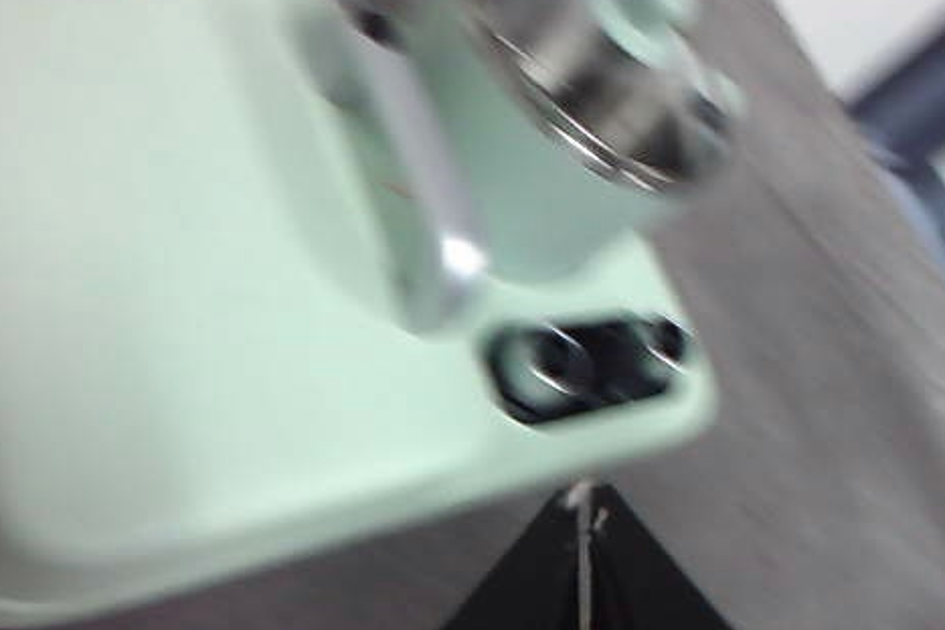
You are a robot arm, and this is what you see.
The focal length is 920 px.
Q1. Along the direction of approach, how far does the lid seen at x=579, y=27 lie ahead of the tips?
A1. 12.7 in

